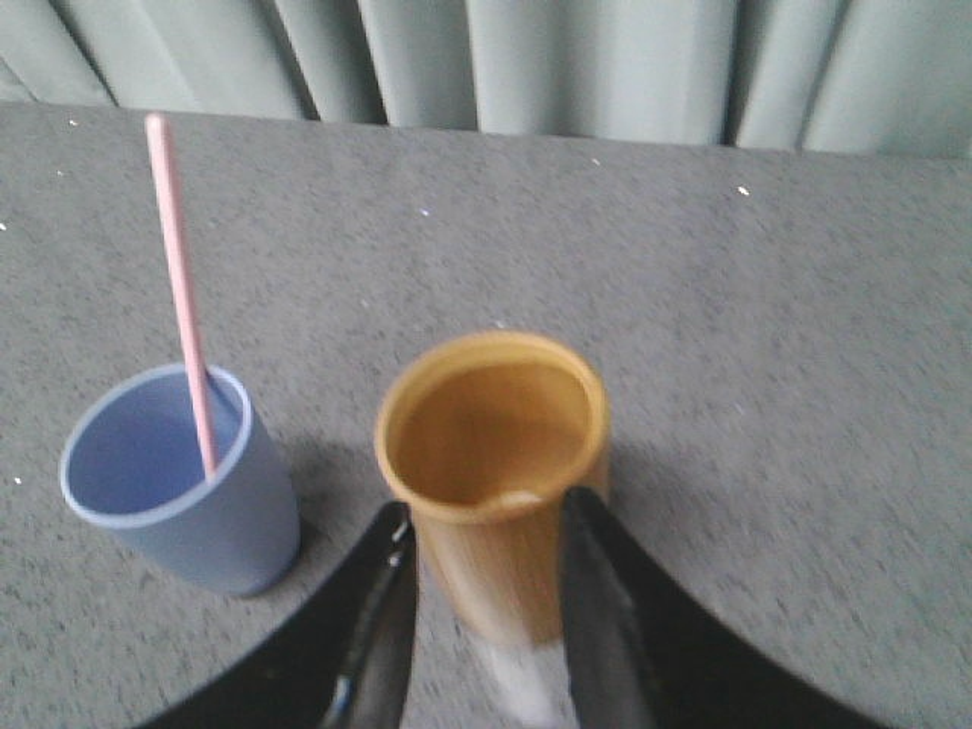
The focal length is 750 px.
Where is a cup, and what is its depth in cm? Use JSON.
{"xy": [224, 532], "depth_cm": 30.7}
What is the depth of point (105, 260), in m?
0.56
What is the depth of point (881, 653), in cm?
31.5
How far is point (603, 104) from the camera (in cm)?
57.5
